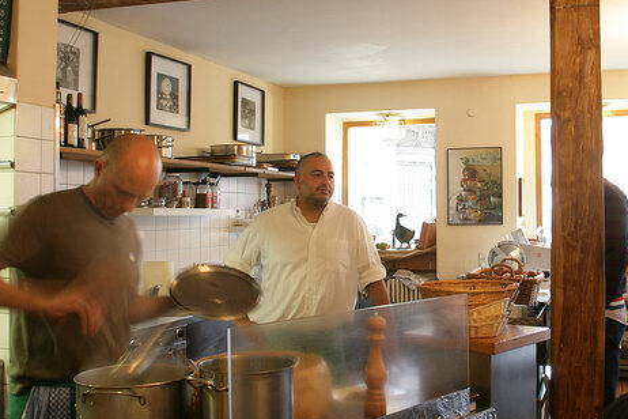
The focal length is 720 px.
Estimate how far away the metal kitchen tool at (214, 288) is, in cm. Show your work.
Opposite edges: (169, 289), (260, 295)
Actual size across the view ≈ 26.2 cm
Size in the image = √((260 − 169)² + (295 − 289)²) = 91 px
Depth = focal length × actual size / size in the image = 720 × 26.2 / 91 = 207.3 cm
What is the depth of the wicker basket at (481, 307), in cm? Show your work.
Opposite edges: (417, 288), (517, 288)
Actual size across the view ≈ 37.5 cm
Size in the image = 517 − 417 = 100 px
Depth = focal length × actual size / size in the image = 720 × 37.5 / 100 = 270.0 cm
